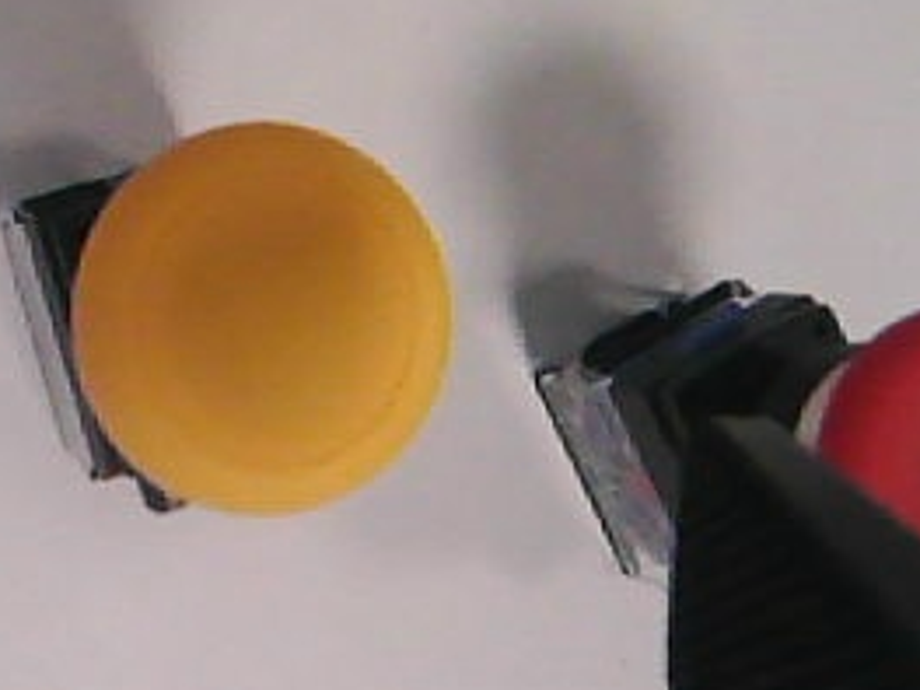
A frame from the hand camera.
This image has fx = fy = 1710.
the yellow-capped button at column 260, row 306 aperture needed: 41 mm
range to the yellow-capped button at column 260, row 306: 181 mm
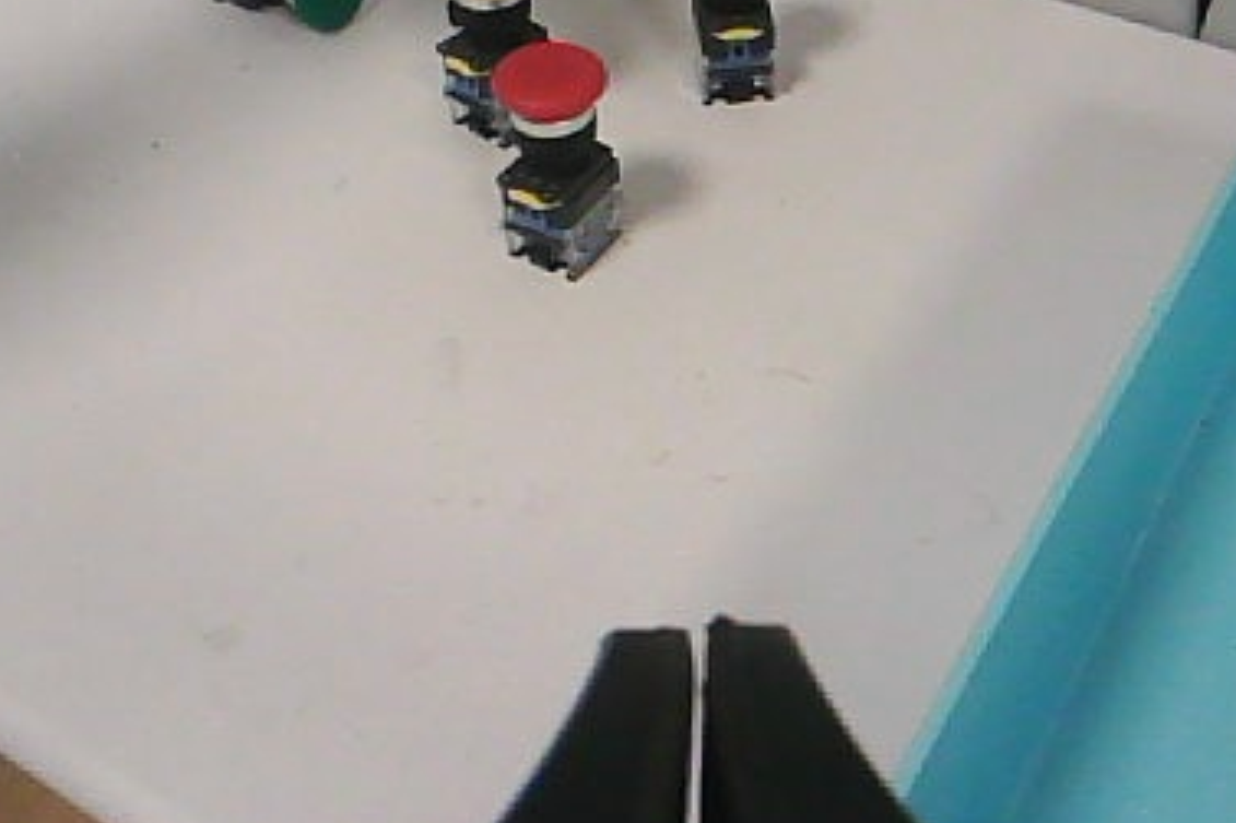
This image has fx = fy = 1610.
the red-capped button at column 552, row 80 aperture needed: 37 mm
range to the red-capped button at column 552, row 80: 538 mm
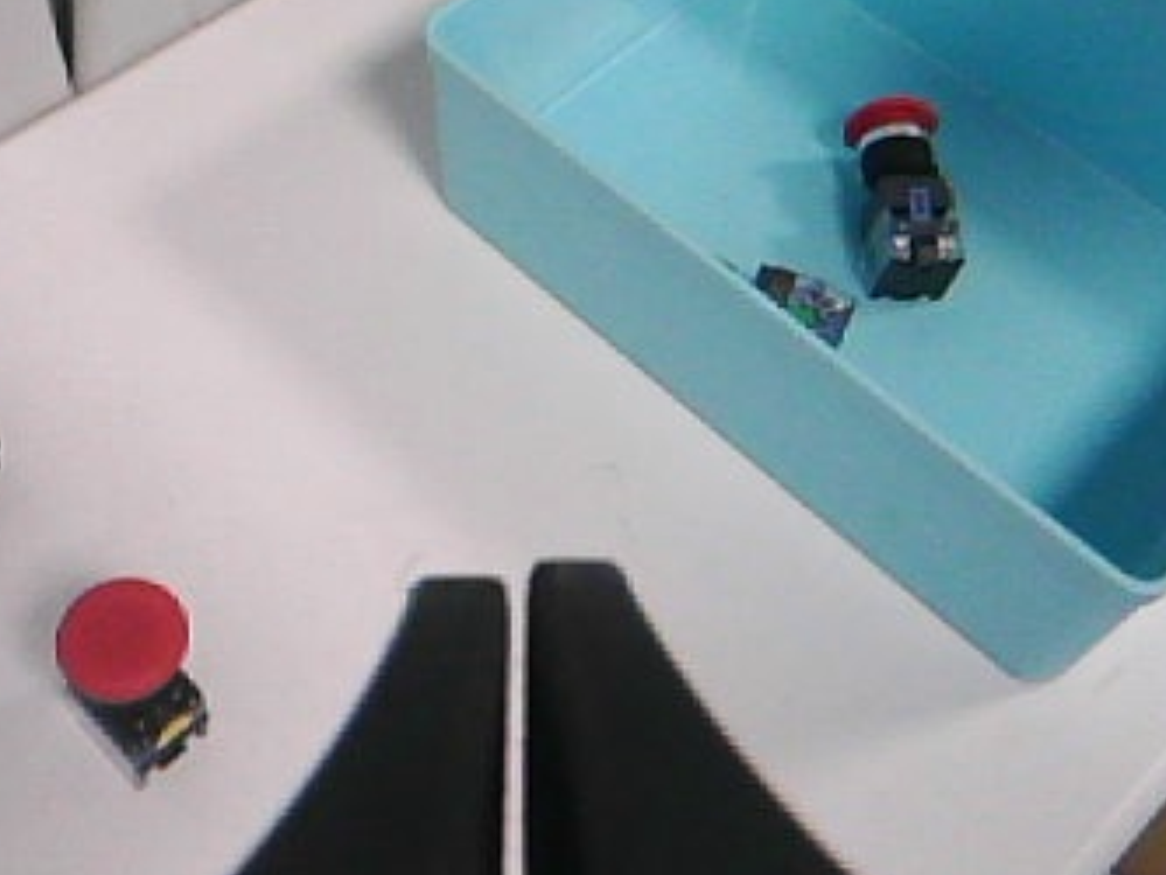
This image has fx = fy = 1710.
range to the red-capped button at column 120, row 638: 508 mm
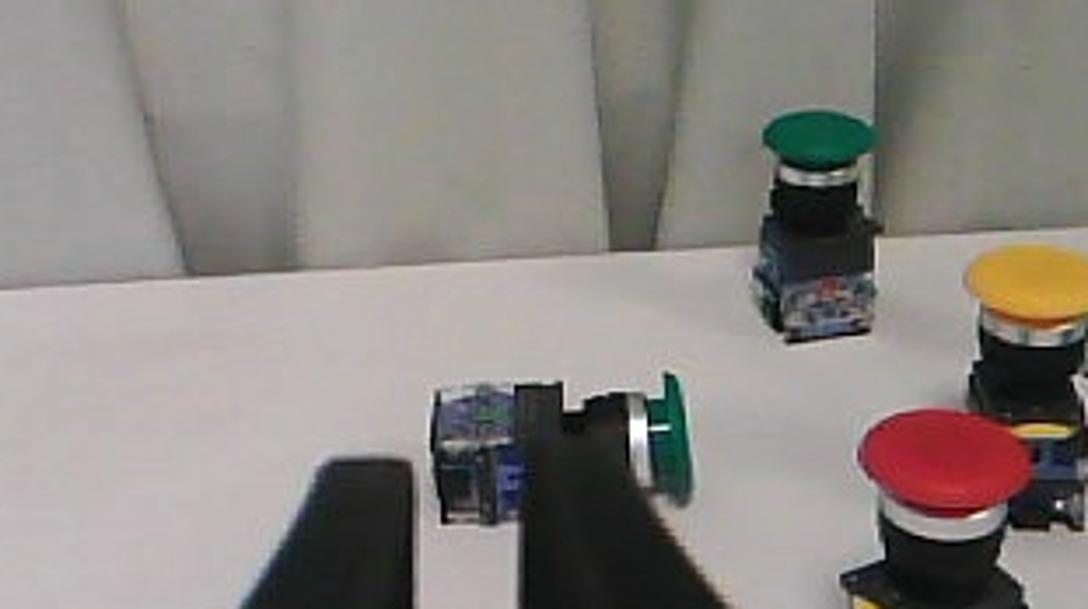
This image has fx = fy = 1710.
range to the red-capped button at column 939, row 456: 401 mm
